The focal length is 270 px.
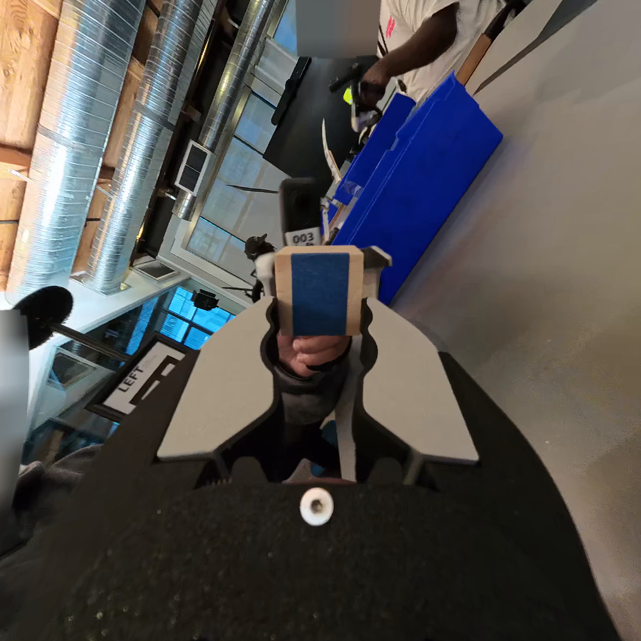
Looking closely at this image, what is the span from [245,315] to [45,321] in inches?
79.55

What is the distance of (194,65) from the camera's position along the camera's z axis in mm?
2756

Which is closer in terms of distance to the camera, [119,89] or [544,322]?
[544,322]

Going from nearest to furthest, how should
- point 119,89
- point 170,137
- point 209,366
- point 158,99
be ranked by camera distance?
1. point 209,366
2. point 119,89
3. point 158,99
4. point 170,137

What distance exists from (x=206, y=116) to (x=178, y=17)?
5.500ft

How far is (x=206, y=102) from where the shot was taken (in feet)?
12.811

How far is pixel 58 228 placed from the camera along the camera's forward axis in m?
2.458

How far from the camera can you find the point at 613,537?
10.5cm

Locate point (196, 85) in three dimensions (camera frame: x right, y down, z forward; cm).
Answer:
(-170.2, -321.9, 369.1)

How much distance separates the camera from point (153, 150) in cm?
290.6

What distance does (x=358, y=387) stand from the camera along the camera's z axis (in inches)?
3.11

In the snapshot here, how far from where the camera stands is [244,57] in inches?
140.07

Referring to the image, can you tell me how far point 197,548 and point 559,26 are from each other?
63.5cm

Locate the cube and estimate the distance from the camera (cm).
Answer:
(319,294), 12.3 cm

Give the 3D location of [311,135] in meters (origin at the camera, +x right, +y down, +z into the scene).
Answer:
(-0.118, -2.377, 3.454)

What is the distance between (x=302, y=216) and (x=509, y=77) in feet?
1.437

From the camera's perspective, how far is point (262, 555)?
0.142ft

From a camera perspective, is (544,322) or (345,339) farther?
(345,339)
